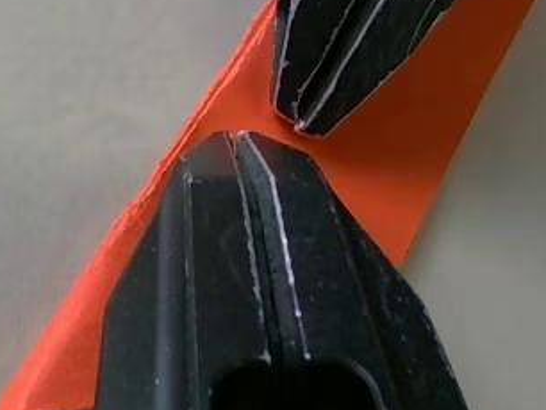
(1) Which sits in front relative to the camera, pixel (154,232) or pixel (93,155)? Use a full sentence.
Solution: Of pixel (154,232) and pixel (93,155), the shallower in depth is pixel (154,232).
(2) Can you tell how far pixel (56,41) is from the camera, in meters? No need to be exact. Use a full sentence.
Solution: Pixel (56,41) appears at a camera distance of 0.11 m.
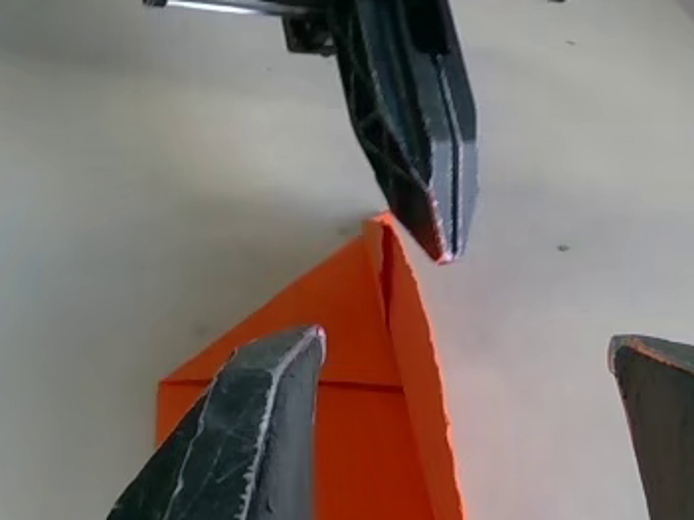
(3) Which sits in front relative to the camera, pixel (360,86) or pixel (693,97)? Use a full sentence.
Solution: Of pixel (360,86) and pixel (693,97), the shallower in depth is pixel (360,86).
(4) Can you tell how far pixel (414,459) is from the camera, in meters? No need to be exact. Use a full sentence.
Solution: Pixel (414,459) appears at a camera distance of 0.18 m.
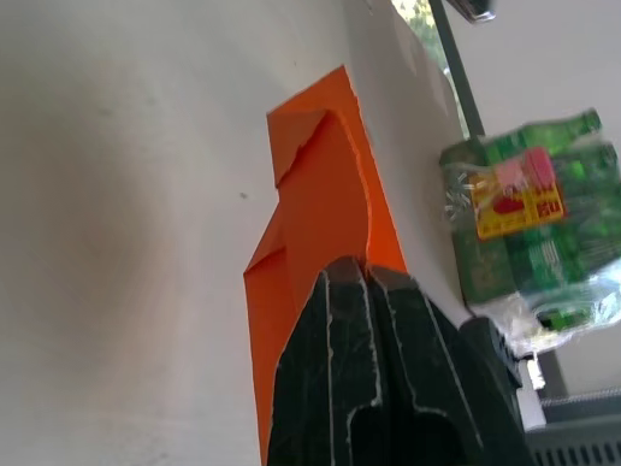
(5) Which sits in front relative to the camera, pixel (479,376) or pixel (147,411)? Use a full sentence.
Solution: Of pixel (479,376) and pixel (147,411), the shallower in depth is pixel (479,376).
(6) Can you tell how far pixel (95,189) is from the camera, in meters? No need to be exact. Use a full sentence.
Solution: Pixel (95,189) appears at a camera distance of 0.18 m.
